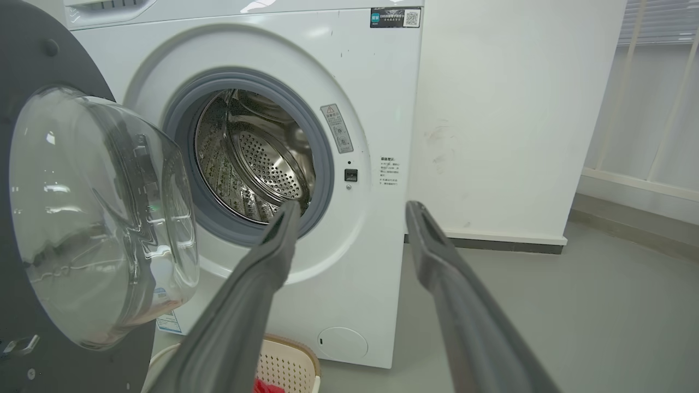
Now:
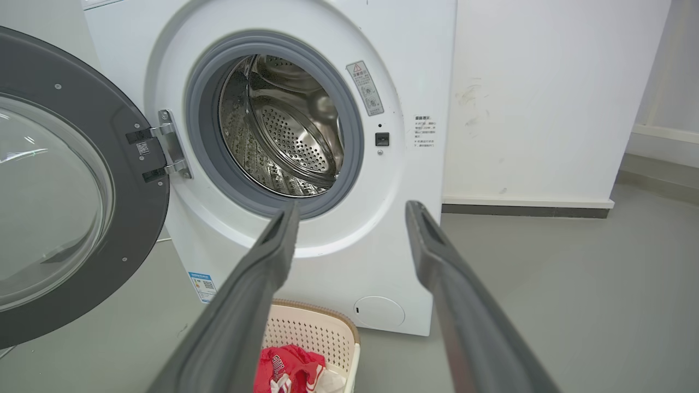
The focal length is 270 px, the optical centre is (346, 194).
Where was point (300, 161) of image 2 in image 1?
[274, 187]
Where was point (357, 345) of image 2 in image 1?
[317, 377]
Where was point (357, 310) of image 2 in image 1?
[321, 341]
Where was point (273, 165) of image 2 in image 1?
[246, 189]
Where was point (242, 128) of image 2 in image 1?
[217, 151]
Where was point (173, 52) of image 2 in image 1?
[154, 78]
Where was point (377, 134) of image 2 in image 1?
[346, 170]
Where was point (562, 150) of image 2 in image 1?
[519, 189]
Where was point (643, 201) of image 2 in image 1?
[593, 239]
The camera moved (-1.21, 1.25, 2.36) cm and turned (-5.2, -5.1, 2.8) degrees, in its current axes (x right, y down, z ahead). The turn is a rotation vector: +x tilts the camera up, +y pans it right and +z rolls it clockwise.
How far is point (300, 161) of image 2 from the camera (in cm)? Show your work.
In image 1: (274, 187)
Lens distortion: small
Corrected for the turn = (274, 187) rotated by (5.2, 5.1, -2.8) degrees = (298, 166)
Disparity in y = 166 - 161 = 5 px, too small to triangulate
Depth by eye ≈ 91.1 cm
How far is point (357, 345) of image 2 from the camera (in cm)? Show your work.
In image 1: (317, 377)
Lens distortion: small
Corrected for the turn = (317, 377) rotated by (5.2, 5.1, -2.8) degrees = (350, 343)
Disparity in x = 350 - 357 = -7 px, too small to triangulate
Depth by eye ≈ 47.6 cm
